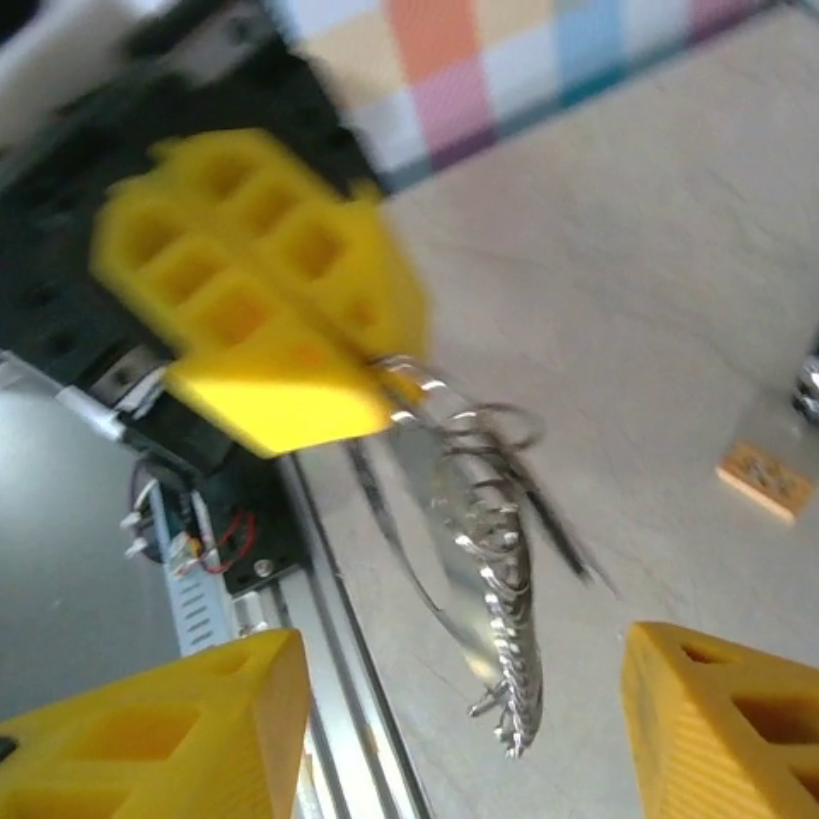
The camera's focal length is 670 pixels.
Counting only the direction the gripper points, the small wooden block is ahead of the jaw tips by 344 millimetres.
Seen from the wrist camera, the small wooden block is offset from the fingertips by 213 millimetres to the right.
